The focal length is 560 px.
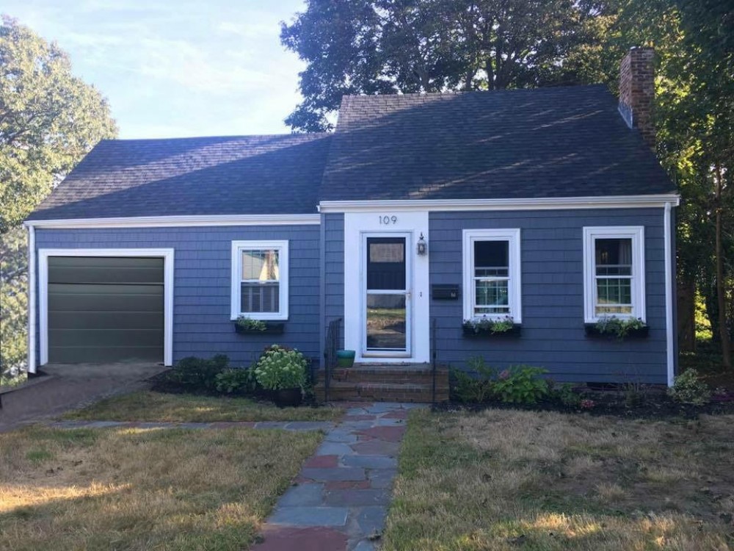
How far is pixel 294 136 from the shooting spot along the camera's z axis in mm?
12375

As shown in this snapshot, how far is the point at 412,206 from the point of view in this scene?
871cm

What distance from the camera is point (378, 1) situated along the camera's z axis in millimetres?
18078

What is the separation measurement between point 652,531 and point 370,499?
1843mm

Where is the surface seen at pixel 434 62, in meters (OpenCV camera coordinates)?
(2.23, -7.06, 18.59)

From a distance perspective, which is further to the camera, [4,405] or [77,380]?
[77,380]

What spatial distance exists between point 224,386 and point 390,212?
3680 mm

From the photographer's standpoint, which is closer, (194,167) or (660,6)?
(660,6)

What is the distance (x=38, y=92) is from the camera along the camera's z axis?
1809 centimetres

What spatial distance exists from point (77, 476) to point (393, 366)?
4.73 metres

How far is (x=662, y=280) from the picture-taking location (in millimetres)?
8383

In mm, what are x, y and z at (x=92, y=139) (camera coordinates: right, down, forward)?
(-9815, -4875, 20047)

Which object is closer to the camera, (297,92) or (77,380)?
(77,380)

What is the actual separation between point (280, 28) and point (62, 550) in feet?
64.3

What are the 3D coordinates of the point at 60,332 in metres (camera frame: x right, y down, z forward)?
(-5.72, 1.06, 10.45)

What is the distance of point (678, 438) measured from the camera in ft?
18.9

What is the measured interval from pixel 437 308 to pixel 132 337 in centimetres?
593

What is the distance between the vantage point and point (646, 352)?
331 inches

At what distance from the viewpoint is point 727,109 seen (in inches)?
333

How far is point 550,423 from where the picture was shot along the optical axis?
6359 millimetres

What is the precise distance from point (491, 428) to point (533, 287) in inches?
125

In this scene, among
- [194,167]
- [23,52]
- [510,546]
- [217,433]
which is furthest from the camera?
[23,52]

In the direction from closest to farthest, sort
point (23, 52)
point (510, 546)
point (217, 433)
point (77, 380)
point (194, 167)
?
point (510, 546), point (217, 433), point (77, 380), point (194, 167), point (23, 52)
